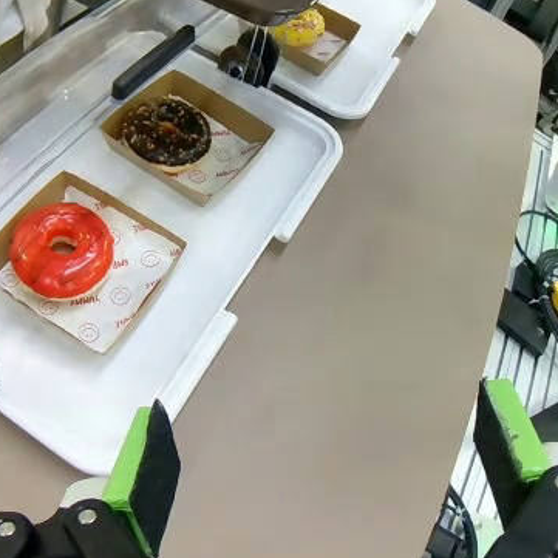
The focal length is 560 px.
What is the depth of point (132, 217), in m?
0.509
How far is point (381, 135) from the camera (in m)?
0.696
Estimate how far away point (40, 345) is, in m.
0.430
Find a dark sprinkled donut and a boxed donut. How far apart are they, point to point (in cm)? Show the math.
Dark sprinkled donut: at (167, 130), depth ≈ 56.1 cm
Boxed donut: at (221, 142), depth ≈ 60.0 cm
Offset across the image ≈ 5.3 cm
Depth offset = 60.0 − 56.1 = 3.9 cm
Total distance = √(offset across the image² + depth offset²) = √(5.3² + 3.9²) = 6.6 cm
